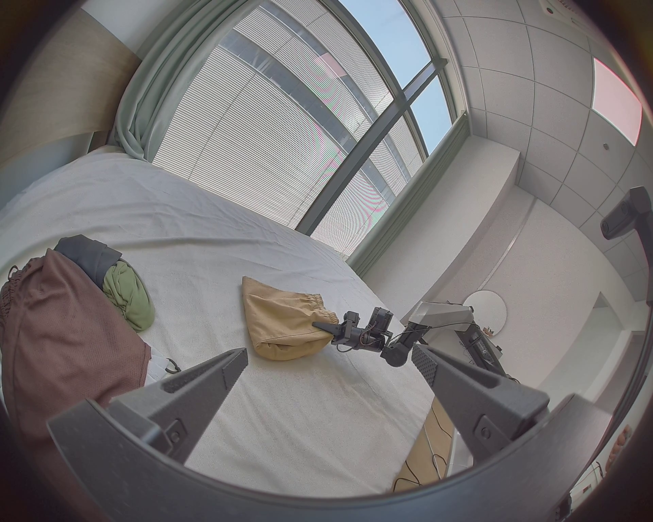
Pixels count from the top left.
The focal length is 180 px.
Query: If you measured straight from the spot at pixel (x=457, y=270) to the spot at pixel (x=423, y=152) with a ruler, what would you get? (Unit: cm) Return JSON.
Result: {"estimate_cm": 166.4}
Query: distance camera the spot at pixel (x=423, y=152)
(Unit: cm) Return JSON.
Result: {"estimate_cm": 187.6}
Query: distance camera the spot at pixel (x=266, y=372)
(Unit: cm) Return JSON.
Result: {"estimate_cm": 31.7}
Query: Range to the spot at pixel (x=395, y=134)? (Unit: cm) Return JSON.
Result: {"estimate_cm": 151.8}
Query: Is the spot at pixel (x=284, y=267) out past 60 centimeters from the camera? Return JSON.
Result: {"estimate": true}
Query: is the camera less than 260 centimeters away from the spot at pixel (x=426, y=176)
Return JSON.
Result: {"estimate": true}
